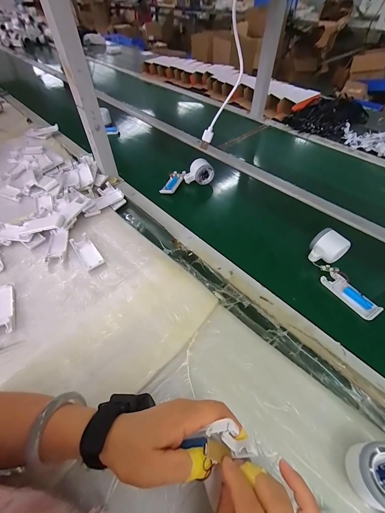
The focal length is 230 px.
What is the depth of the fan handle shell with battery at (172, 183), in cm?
66.6
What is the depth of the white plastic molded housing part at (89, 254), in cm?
49.5
